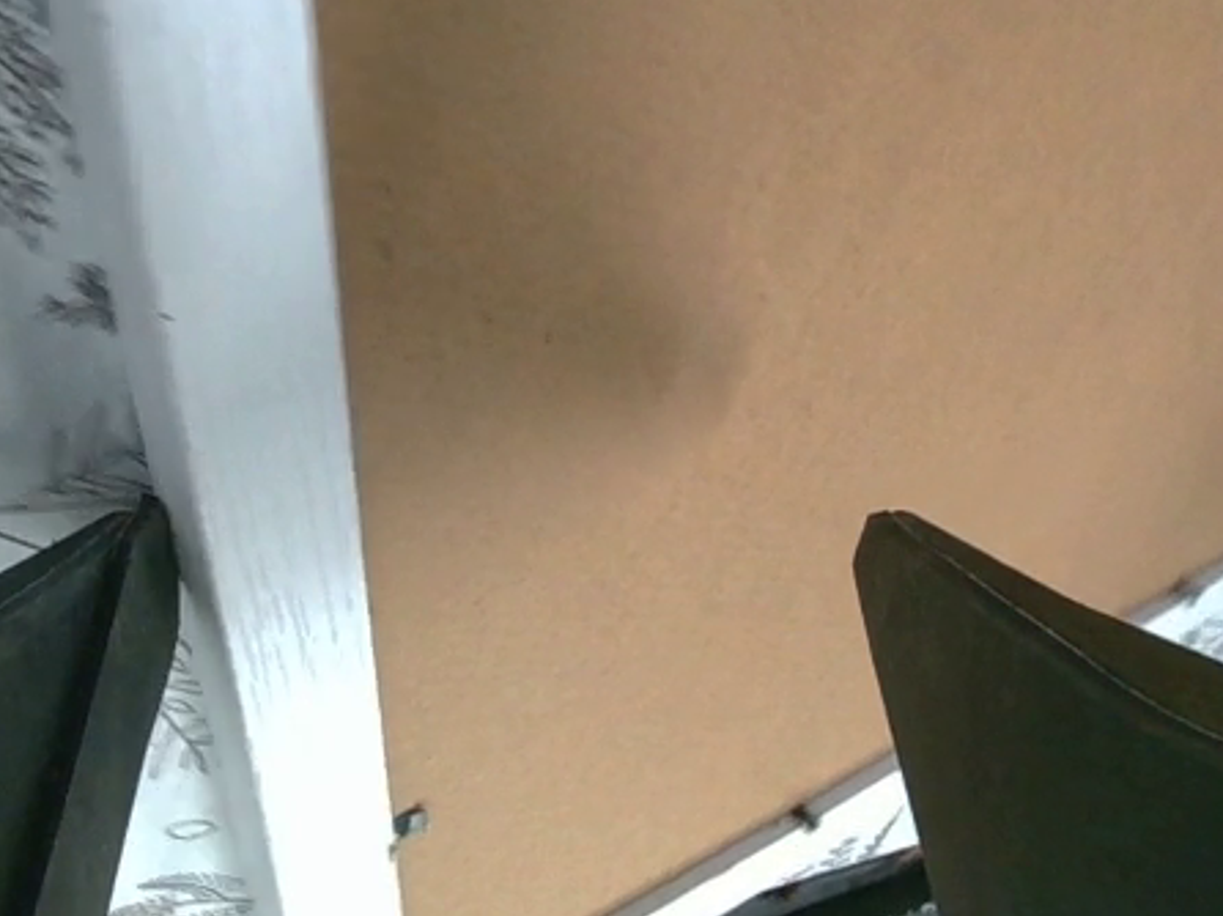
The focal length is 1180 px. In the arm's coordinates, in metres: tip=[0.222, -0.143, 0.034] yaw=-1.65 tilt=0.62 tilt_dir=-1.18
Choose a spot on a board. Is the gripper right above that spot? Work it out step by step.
Board: pixel (906, 116)
Going straight down, the gripper lands at: (460, 457)
Offset right in the image: about 0.073 m
Offset up in the image: about 0.035 m
Image right, in the arm's axes = (cos(yaw), sin(yaw)) = (cos(-1.65), sin(-1.65)) = (-0.079, -0.997)
Image up, in the arm's axes = (-sin(yaw), cos(yaw)) = (0.997, -0.079)
Move = offset right * image right + offset up * image up = 0.073 * (-0.079, -0.997) + 0.035 * (0.997, -0.079) = (0.029, -0.076) m
Target = tip + move = (0.222, -0.143) + (0.029, -0.076) = (0.251, -0.219) m
Distance to move = sqrt(0.029^2 + (-0.076)^2) = 0.081 m
Lined up (within 0.02 m)? 0.081 >= 0.02, so no
